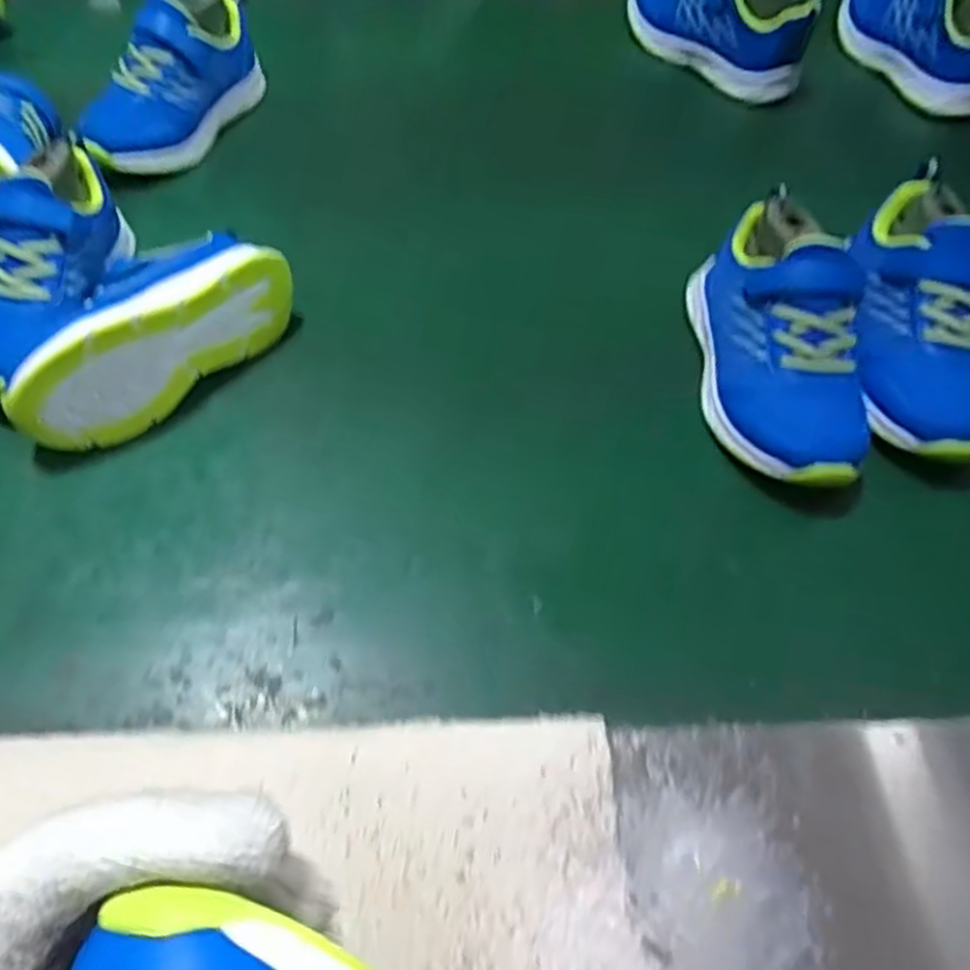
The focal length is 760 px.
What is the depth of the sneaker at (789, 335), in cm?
45.0
